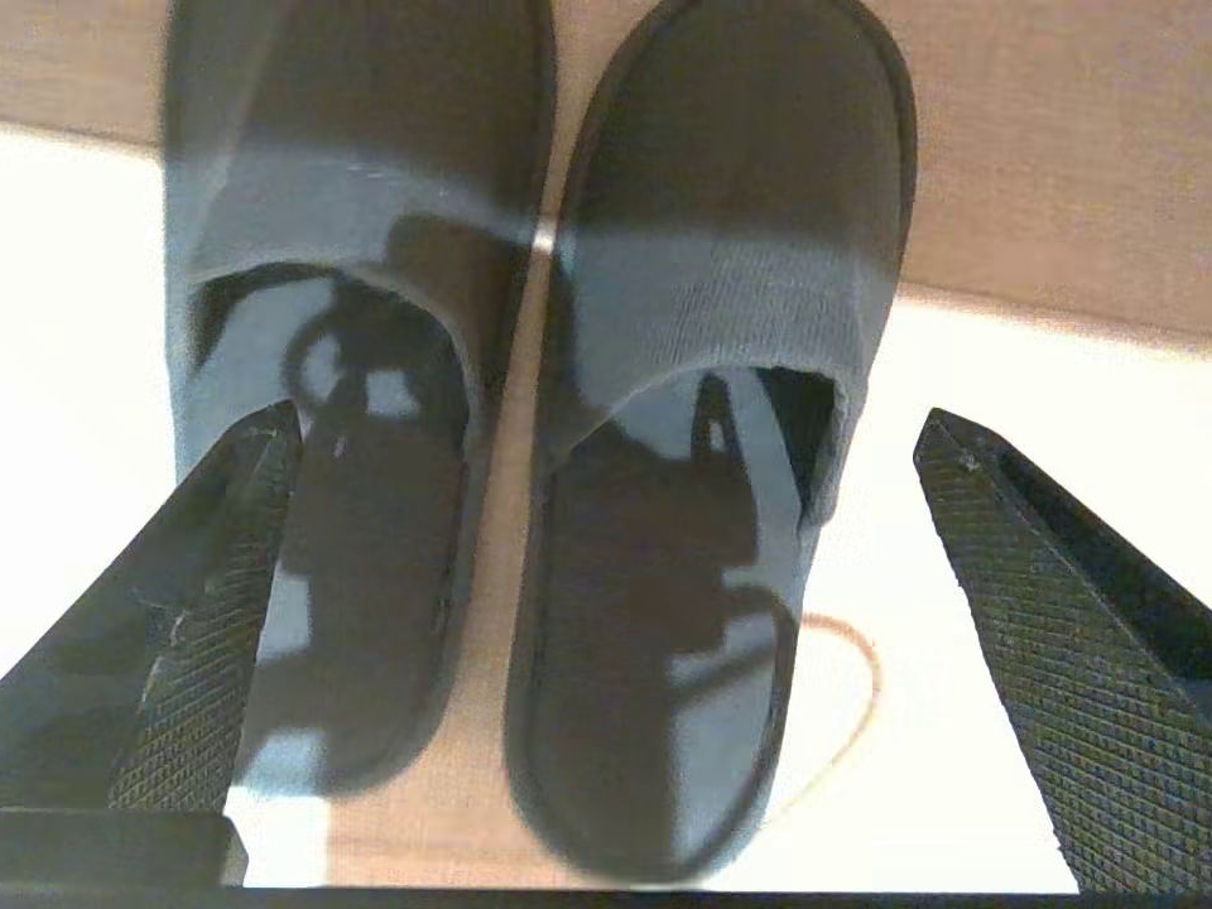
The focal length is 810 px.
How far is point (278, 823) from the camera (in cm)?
22.7
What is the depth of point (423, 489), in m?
0.23
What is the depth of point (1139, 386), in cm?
28.6
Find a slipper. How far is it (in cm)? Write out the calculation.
Pixel: (355, 115)
Endpoints: (172, 396), (496, 396)
Apparent size = 496 − 172 = 324 px
Actual size ≈ 9.0 cm
Distance from the camera = focal length × actual size ÷ apparent size = 810 × 9.0 ÷ 324 = 22.5 cm
